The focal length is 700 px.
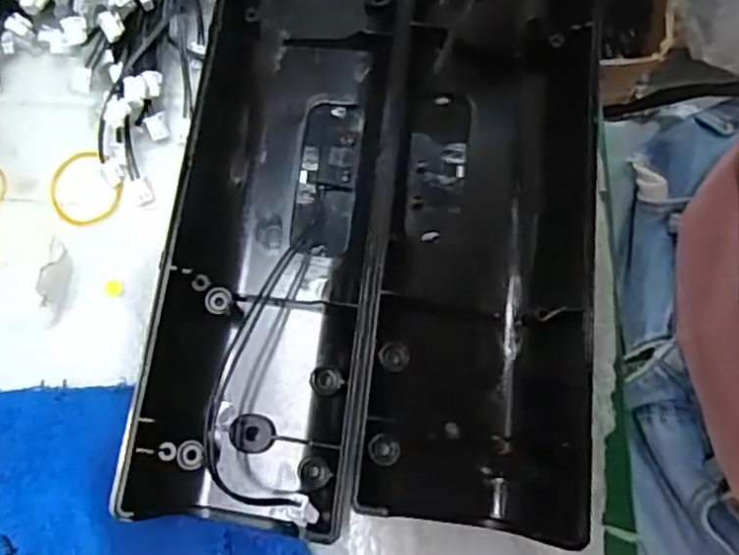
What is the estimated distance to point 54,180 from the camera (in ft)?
0.865

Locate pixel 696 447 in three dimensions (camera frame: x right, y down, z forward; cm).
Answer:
(16.7, 8.7, 38.5)

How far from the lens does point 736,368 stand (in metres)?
0.362

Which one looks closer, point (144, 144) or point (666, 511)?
point (144, 144)

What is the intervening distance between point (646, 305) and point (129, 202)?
289mm

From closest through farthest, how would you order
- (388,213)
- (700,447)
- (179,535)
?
(179,535) → (388,213) → (700,447)

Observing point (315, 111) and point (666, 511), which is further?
point (666, 511)

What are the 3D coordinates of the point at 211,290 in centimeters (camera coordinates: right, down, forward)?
(-5.3, 0.4, 23.2)

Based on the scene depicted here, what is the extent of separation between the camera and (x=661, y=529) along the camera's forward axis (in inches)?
16.48

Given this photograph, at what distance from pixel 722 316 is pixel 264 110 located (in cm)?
25.0

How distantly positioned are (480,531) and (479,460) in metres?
0.024

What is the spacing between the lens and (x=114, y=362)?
0.816ft

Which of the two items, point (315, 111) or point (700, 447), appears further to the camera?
point (700, 447)

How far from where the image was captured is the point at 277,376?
0.249 m

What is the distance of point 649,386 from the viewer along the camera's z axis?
39.1 cm

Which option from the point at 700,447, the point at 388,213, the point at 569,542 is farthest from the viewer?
the point at 700,447

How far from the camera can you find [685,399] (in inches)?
15.16

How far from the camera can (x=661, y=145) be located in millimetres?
429

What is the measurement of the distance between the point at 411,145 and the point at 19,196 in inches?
6.14

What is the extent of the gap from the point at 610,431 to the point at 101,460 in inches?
6.95

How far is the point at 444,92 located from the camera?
0.273 m

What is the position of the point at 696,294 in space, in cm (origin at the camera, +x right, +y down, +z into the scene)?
(16.5, 0.8, 37.3)

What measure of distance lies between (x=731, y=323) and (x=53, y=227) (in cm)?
32.0
